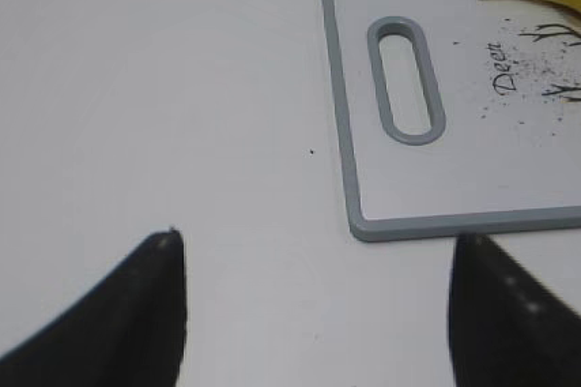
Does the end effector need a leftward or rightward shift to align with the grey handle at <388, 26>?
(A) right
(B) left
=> A
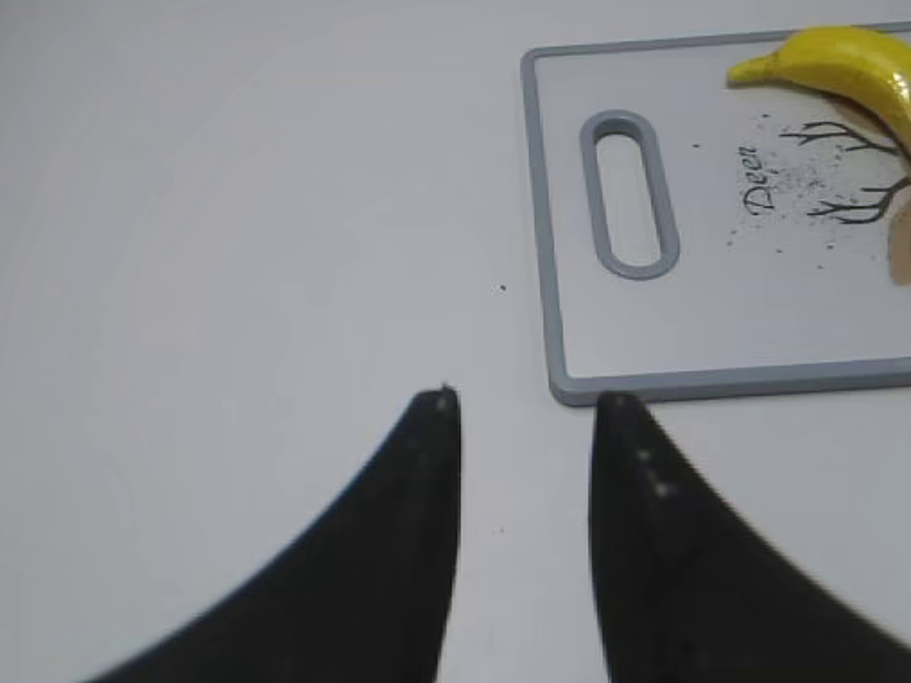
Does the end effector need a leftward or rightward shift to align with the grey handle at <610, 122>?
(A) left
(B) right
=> B
